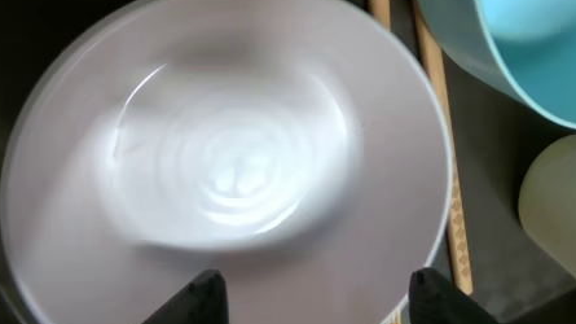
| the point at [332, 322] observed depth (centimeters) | 15 |
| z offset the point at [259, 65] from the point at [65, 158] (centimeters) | 3 |
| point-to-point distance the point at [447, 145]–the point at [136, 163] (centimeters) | 11 |
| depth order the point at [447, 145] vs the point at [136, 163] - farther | point at [136, 163] |
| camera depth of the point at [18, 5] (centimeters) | 13 |
